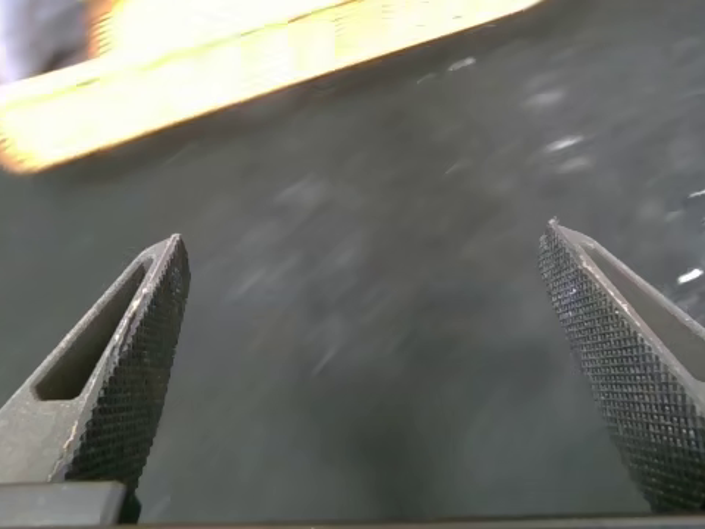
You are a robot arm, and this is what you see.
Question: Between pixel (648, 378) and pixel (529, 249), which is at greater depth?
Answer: Pixel (529, 249) is more distant.

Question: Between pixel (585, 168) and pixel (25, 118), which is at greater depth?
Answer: Pixel (585, 168) is more distant.

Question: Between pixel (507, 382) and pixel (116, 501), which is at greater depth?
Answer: Pixel (507, 382) is more distant.

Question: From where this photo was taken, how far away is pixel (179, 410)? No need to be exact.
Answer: 267 millimeters or so.

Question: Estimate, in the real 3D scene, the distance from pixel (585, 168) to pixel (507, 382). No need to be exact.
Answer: roughly 152 millimeters

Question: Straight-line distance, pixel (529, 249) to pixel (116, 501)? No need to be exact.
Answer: Just about 284 millimeters.

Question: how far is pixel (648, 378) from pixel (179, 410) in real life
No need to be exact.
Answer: About 245 millimeters, straight-line.

